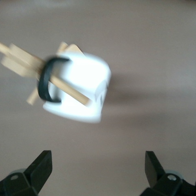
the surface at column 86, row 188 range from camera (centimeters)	53.3
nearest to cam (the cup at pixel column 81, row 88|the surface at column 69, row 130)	cup at pixel column 81, row 88
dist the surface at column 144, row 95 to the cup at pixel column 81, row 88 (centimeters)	34.1
